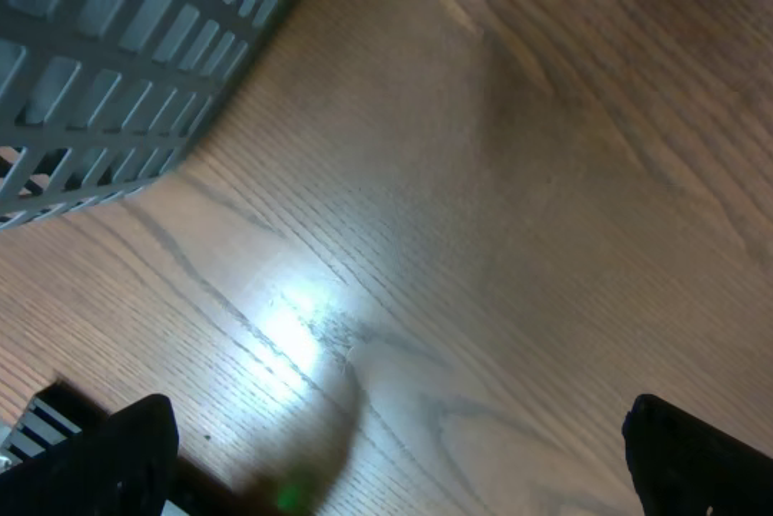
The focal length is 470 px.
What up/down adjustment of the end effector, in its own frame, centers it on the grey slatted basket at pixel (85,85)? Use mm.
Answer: 55 mm up.
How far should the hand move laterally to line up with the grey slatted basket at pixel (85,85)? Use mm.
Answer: 112 mm to the left.
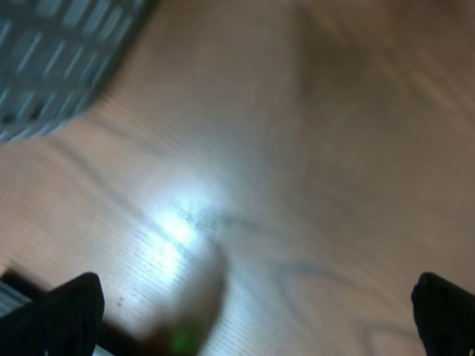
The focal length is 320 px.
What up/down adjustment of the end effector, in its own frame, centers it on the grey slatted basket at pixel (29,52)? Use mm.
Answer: 57 mm up.
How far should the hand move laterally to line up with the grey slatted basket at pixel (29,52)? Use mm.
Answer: 123 mm to the left.
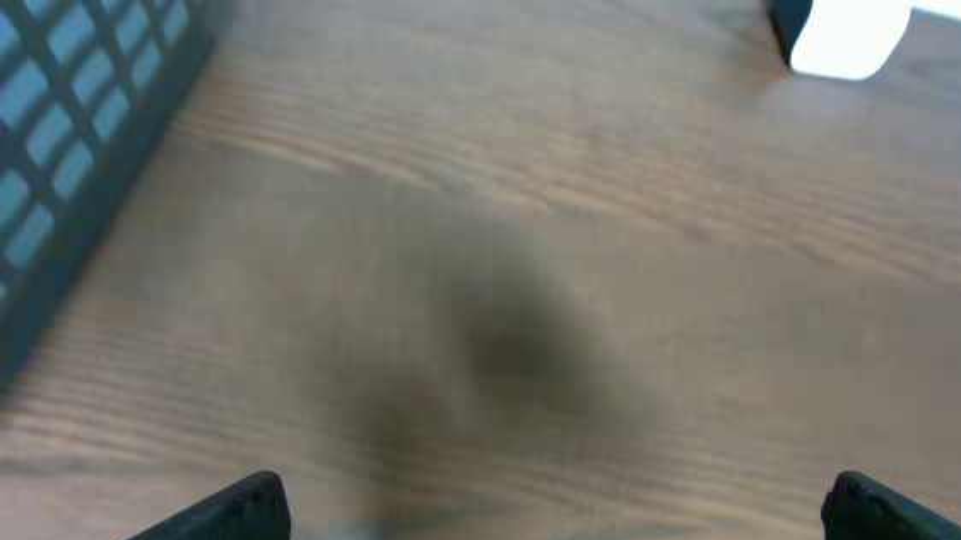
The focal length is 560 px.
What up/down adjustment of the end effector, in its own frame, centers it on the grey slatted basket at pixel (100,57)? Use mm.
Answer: 65 mm up.
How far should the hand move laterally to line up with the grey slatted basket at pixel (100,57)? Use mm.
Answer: 202 mm to the left.
